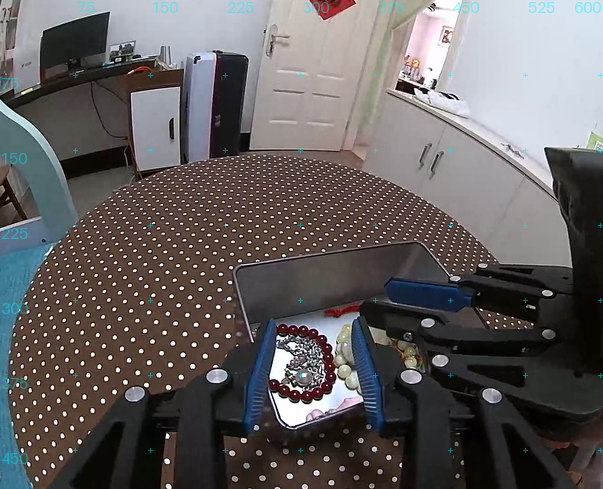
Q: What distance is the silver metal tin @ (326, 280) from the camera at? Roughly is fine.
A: 0.19 m
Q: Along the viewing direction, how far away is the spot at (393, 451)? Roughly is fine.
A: 0.14 m
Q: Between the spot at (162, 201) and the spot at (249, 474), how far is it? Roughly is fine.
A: 0.30 m
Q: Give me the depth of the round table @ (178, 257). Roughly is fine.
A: 0.24 m
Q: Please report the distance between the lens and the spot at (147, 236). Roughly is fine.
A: 0.25 m
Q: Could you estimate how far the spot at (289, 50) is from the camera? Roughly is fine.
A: 1.64 m
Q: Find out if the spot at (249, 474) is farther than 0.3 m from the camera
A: no
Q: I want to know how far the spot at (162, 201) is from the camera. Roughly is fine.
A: 0.30 m
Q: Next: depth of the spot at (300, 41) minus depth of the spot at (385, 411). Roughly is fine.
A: 1.55 m
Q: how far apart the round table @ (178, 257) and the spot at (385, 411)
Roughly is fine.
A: 0.23 m
